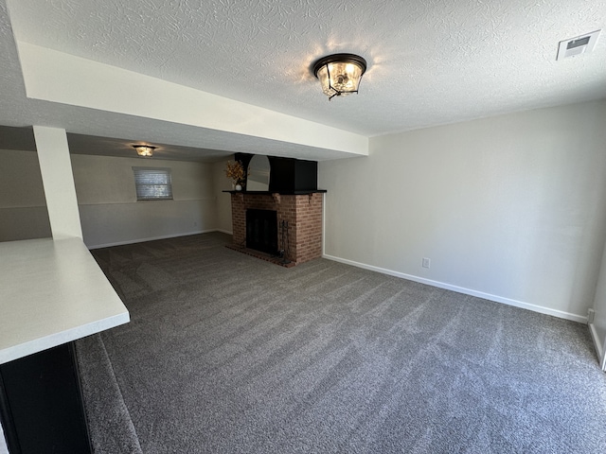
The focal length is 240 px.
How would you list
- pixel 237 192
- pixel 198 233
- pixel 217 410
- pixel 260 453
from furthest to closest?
pixel 198 233, pixel 237 192, pixel 217 410, pixel 260 453

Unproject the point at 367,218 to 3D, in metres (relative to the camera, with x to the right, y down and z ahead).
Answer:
(1.07, -0.15, 3.91)

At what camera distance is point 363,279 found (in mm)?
3551

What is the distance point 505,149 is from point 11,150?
25.9 feet

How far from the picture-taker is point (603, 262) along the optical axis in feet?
7.07

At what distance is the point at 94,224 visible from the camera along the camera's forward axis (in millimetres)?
5355

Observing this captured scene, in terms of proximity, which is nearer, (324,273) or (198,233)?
(324,273)

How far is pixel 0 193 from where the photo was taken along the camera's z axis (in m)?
4.38

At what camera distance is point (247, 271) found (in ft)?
12.8

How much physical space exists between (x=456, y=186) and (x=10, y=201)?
7.63m

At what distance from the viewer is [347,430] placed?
1357 mm

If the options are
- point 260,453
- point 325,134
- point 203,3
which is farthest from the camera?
point 325,134

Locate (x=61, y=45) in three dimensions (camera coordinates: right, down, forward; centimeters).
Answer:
(-130, -97, 127)

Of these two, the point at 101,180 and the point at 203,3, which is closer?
the point at 203,3

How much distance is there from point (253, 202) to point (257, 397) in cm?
403

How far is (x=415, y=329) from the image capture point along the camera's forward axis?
2303 mm

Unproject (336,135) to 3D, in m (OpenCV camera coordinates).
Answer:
(0.45, -1.21, 3.14)

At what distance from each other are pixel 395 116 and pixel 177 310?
10.7ft

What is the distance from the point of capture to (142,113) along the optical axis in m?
1.64

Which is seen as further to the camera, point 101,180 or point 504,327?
point 101,180

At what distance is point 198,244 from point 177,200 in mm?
1703

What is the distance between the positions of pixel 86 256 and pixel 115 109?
96 cm

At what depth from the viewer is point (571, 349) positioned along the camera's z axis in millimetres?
2021
